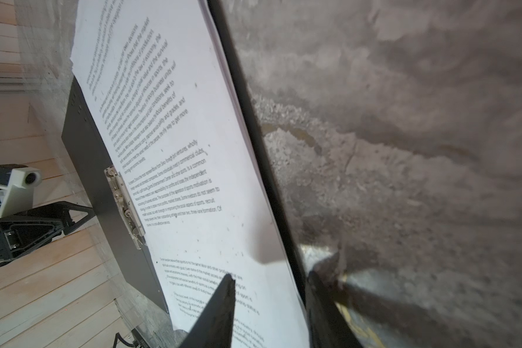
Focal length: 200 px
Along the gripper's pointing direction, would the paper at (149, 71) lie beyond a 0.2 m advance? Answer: no
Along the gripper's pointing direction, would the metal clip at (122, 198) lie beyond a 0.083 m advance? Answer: yes
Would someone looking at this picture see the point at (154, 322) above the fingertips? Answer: No.
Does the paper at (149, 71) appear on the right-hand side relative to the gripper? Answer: no
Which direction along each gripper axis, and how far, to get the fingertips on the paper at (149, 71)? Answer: The hand-frame displacement from the fingertips to the paper at (149, 71) is 0.069 m to the left, 0.085 m up and 0.070 m forward.
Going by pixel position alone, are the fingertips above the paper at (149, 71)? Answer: No.
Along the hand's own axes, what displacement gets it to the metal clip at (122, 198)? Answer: You'd move 0.172 m to the left, 0.044 m down and 0.136 m forward.
